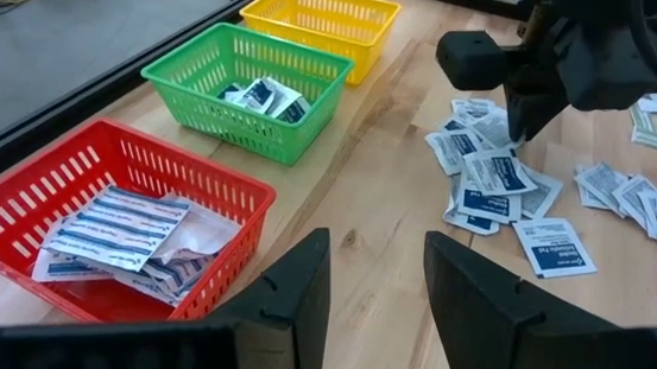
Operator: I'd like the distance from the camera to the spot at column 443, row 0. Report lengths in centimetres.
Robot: 59.6 centimetres
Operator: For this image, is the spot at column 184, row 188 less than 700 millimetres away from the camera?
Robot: Yes
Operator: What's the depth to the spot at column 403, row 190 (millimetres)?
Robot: 321 millimetres
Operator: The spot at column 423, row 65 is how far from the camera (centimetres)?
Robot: 46.1 centimetres
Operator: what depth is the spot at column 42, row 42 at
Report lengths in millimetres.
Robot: 2156 millimetres
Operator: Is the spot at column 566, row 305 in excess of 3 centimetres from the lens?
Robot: Yes
